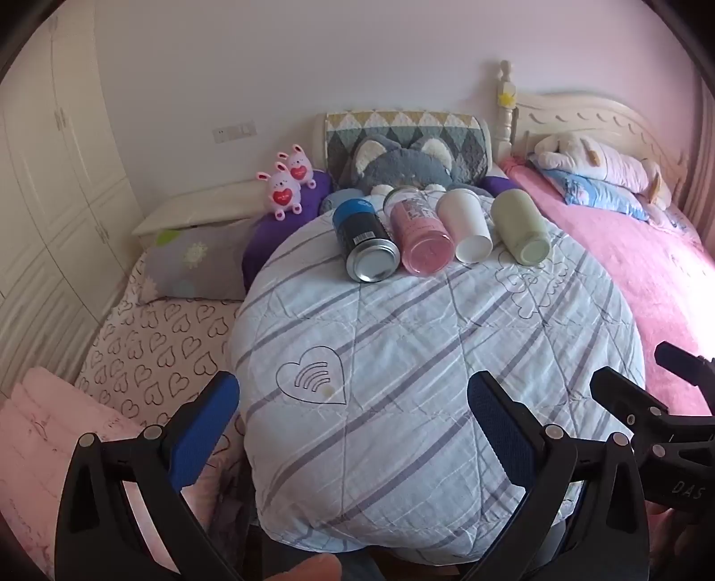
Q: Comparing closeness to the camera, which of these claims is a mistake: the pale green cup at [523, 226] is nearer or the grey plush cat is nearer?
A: the grey plush cat is nearer
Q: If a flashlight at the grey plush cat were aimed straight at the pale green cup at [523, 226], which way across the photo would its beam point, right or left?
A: right
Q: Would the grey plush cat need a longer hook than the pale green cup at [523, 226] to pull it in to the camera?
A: yes
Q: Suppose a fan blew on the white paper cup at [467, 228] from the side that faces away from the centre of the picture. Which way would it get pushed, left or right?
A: left
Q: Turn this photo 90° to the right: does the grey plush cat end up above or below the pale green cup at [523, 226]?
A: above
